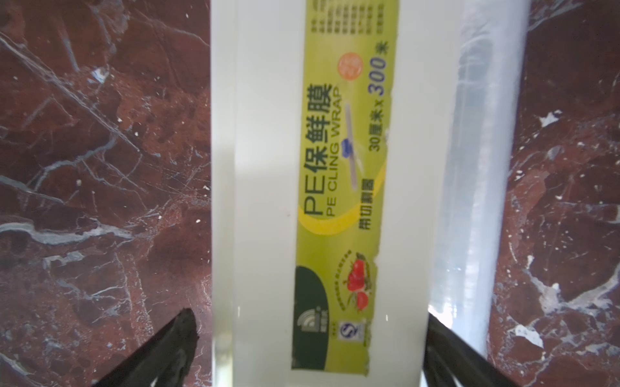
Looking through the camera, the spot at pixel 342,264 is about 3.1 inches away.
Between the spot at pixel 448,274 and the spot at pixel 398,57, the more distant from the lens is the spot at pixel 448,274.
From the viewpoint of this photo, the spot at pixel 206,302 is 7.1 inches away.
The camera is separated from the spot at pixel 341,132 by 3.0 inches.
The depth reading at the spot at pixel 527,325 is 6.9 inches.
